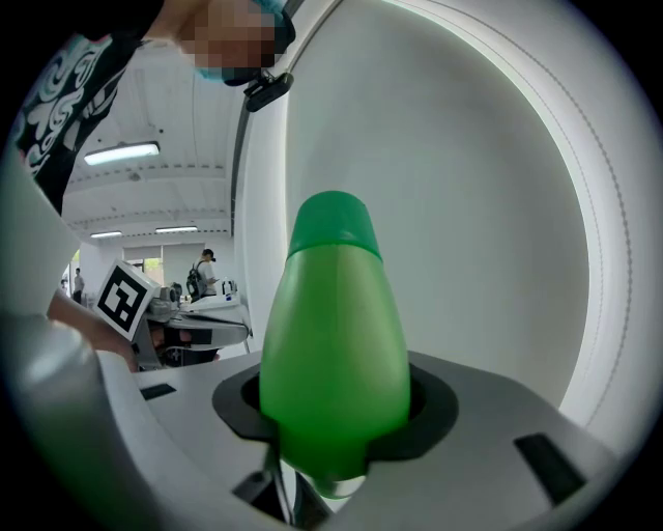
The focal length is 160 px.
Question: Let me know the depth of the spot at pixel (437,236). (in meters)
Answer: ~0.19 meters.

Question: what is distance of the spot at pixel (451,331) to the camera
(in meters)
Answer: ~0.18 meters.

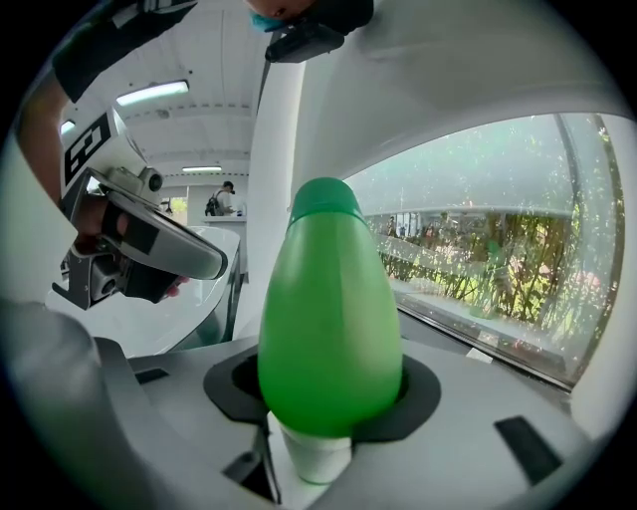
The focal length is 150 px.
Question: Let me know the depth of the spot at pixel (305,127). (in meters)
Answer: ~0.42 meters.

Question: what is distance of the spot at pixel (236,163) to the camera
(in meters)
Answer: ~3.21 meters.

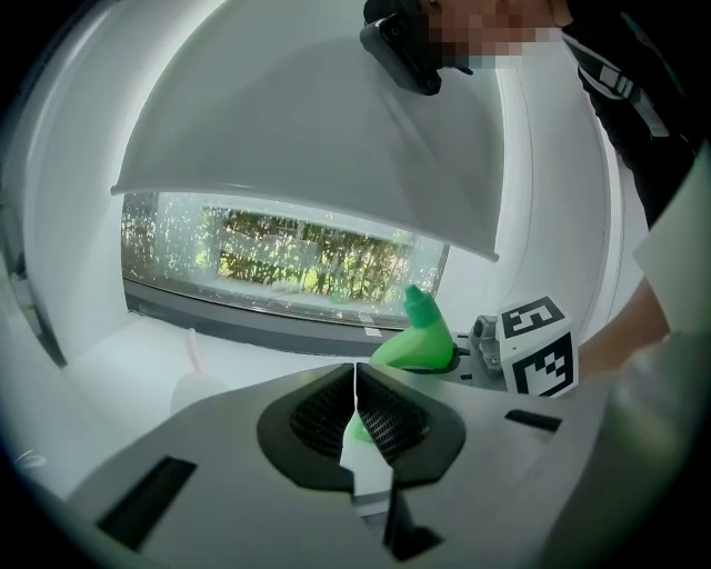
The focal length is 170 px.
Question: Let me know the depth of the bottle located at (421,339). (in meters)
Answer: ~0.14 meters.

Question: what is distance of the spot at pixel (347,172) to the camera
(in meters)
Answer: ~0.22 meters.

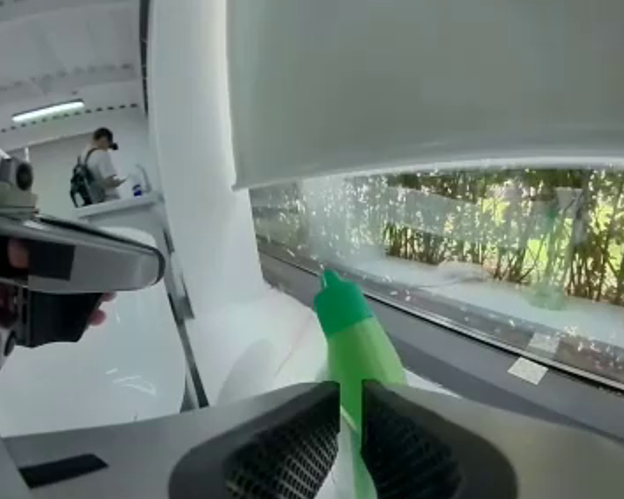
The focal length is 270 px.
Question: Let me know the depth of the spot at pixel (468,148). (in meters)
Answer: ~0.16 meters.

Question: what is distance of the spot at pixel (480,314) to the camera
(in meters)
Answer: ~0.40 meters.

